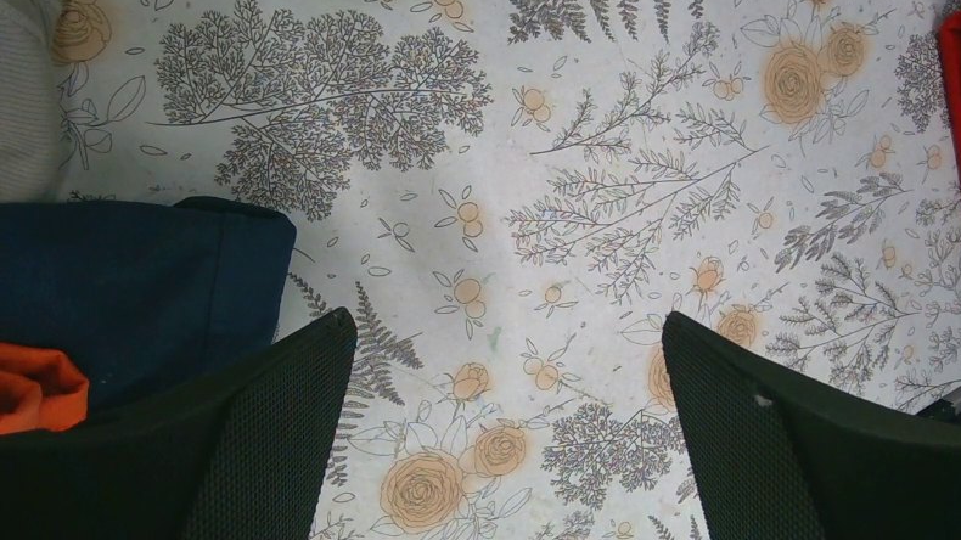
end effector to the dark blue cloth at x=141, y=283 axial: 2.8 cm
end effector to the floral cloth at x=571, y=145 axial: 12.1 cm
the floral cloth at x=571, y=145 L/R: right
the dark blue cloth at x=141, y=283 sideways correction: left: 13.2 cm
